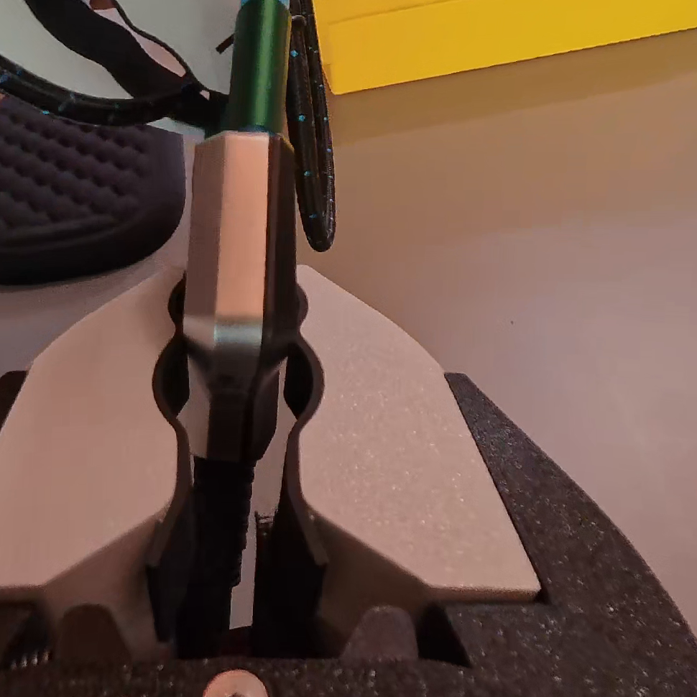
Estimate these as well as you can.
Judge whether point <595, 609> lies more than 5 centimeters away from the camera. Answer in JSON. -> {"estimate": true}
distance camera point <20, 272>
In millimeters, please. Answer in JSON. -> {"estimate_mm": 269}
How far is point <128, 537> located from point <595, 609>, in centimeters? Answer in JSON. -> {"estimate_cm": 5.2}
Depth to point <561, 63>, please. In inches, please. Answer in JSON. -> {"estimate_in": 14.9}
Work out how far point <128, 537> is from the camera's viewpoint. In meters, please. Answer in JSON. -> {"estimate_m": 0.066}
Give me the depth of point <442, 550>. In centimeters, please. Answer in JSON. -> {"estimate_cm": 7.3}
